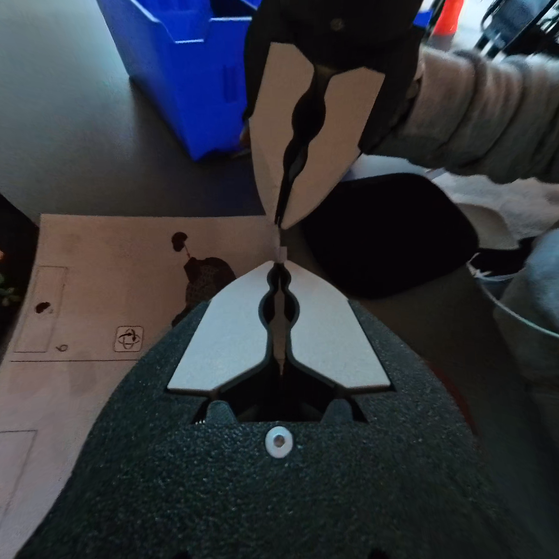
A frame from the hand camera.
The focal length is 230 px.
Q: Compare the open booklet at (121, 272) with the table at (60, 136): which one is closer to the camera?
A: the open booklet
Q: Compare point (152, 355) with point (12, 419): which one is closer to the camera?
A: point (152, 355)
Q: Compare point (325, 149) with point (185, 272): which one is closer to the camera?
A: point (325, 149)
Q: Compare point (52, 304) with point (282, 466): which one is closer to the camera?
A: point (282, 466)
